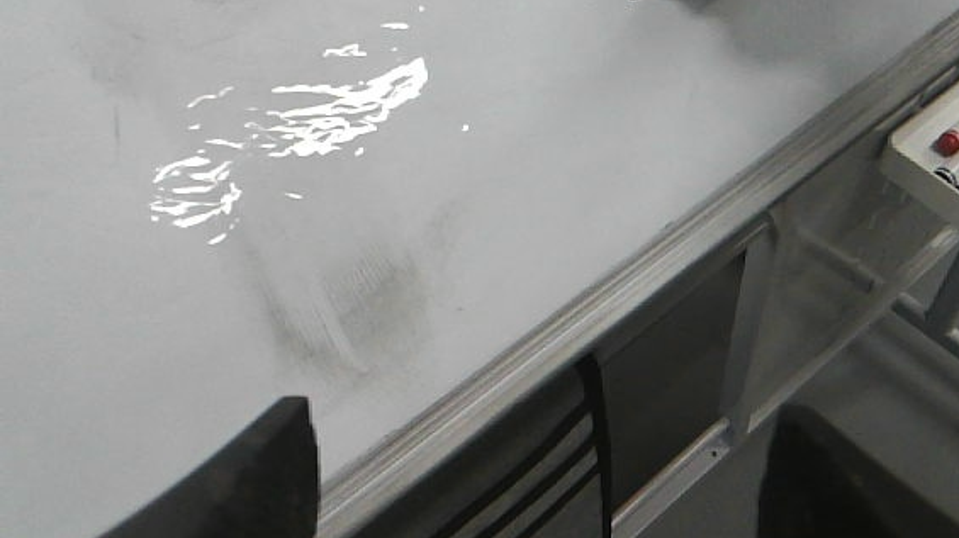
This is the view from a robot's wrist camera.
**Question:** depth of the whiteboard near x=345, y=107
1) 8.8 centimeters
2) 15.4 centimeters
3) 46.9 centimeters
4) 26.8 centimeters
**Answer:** 4) 26.8 centimeters

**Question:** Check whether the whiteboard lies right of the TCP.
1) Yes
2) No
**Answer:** 2) No

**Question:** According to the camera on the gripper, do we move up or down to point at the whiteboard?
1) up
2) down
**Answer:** 1) up

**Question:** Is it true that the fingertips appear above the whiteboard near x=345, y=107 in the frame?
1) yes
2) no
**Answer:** 2) no

